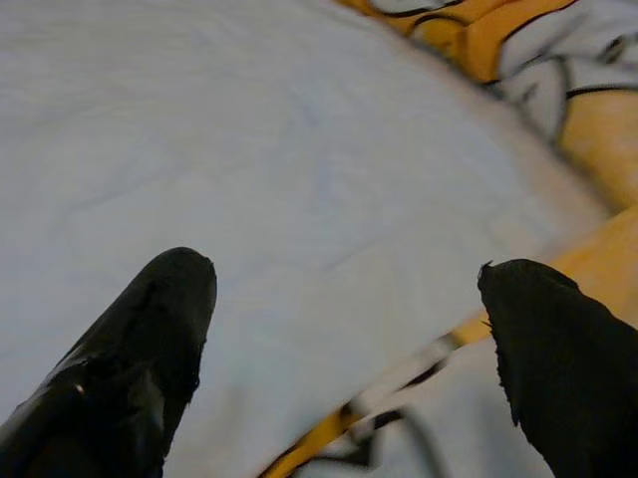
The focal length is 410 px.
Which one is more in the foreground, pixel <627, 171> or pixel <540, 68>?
pixel <627, 171>
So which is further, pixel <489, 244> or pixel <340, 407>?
pixel <489, 244>
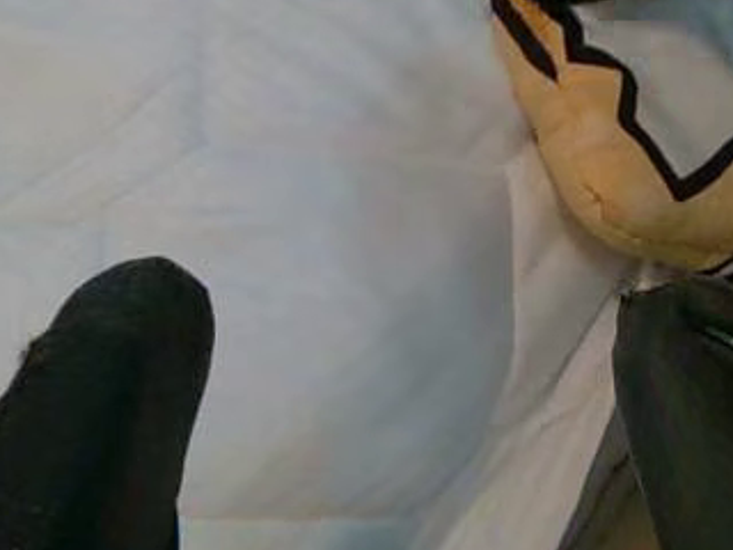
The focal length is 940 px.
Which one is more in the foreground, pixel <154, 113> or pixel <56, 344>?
pixel <56, 344>
